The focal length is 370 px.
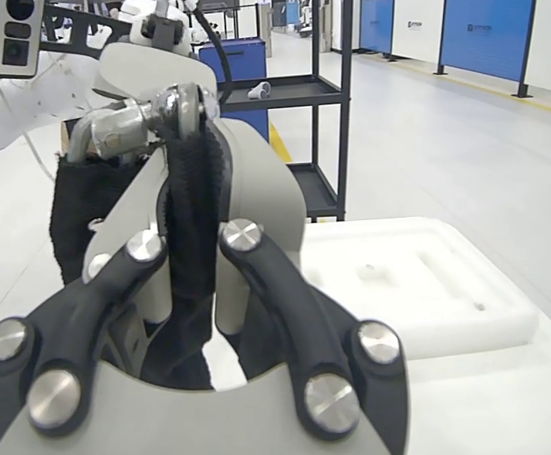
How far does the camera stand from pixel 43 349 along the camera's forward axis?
0.225 feet

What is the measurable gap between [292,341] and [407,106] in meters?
3.75

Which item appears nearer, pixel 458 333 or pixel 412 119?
pixel 458 333

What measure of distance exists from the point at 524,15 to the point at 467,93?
2.724 ft

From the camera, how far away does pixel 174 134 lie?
0.11 m

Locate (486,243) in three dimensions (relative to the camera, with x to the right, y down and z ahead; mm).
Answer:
(854, 59, 1710)

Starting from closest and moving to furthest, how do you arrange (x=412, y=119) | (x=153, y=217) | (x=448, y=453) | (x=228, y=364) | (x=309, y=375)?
(x=309, y=375), (x=153, y=217), (x=448, y=453), (x=228, y=364), (x=412, y=119)

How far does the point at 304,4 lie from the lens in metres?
4.34

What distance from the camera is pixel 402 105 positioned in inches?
138.00

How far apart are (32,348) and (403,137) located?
2925 millimetres

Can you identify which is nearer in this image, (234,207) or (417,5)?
(234,207)

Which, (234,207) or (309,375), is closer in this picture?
(309,375)

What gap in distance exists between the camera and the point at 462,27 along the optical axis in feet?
12.61

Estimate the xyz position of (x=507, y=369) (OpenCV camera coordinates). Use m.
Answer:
(0.241, 0.147, 0.461)

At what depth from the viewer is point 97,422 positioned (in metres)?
0.06

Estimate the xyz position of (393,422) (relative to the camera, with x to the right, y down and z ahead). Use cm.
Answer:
(1.9, 3.2, 7.4)

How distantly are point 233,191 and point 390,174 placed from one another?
225.8 cm

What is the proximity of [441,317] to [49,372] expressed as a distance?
46.4 centimetres

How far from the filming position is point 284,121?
2.97m

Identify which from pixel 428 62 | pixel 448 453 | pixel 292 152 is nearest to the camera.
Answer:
pixel 448 453

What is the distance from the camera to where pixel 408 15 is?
14.857 feet

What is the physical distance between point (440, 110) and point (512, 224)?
1.80 meters

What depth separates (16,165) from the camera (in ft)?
8.31
